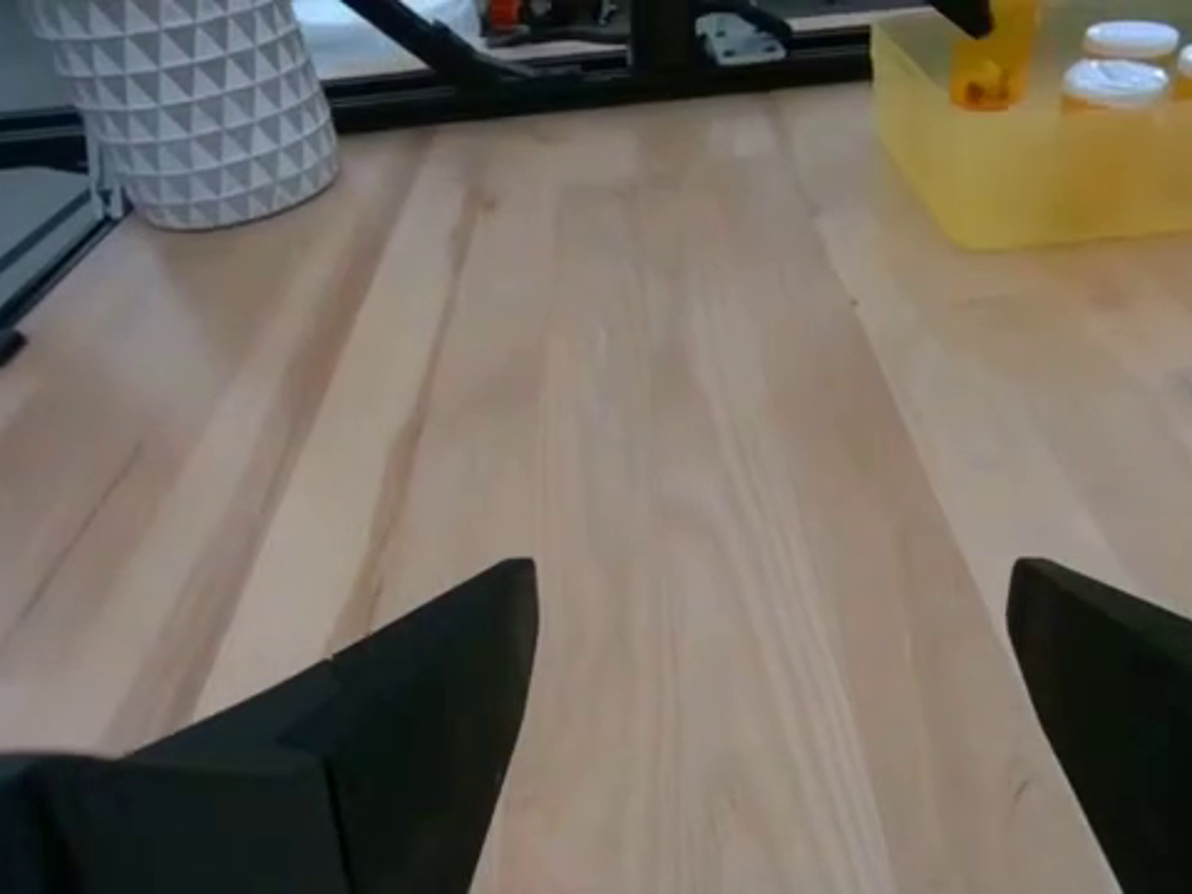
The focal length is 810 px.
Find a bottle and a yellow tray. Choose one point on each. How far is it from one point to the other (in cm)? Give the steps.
Bottle: pixel (992, 60), depth ~ 40.6 cm
Yellow tray: pixel (1029, 175), depth ~ 37.0 cm
Gap across the image ~ 7.0 cm
Depth gap = 40.6 - 37.0 = 3.6 cm
Total distance = sqrt(gap across the image**2 + depth gap**2) = sqrt(7.0**2 + 3.6**2) = 7.9 cm
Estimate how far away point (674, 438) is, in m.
0.307
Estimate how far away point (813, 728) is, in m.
0.214
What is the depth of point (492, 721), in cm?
9.0
